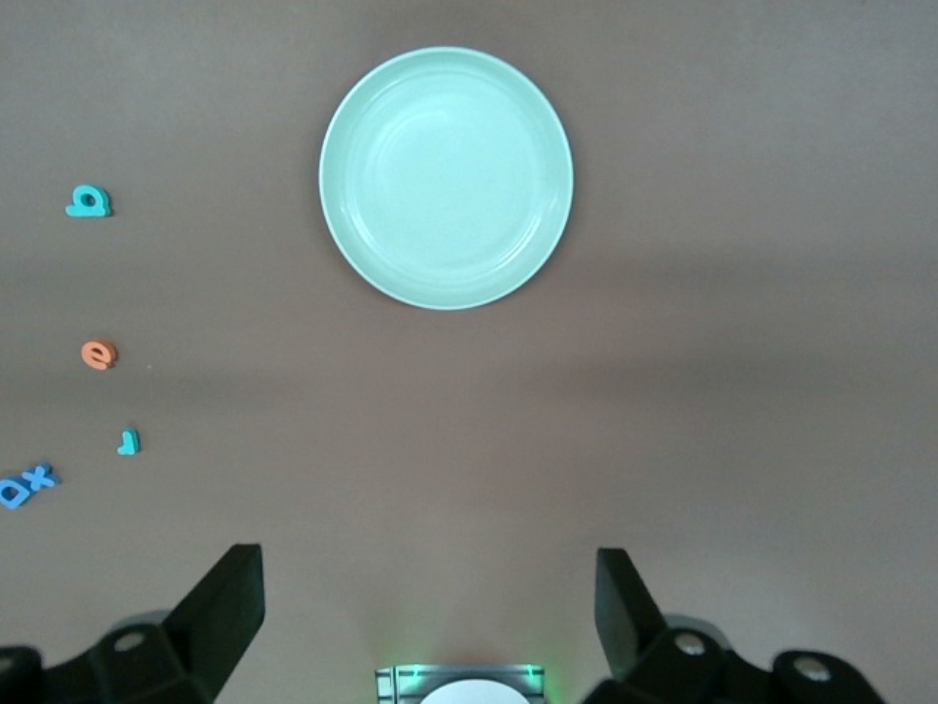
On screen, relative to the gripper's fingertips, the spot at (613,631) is lower.
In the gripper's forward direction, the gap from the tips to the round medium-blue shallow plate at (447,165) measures 0.316 m.
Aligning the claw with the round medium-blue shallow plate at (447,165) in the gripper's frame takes 0.006 m left and 0.177 m up.
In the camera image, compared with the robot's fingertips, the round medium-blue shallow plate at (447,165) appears higher.
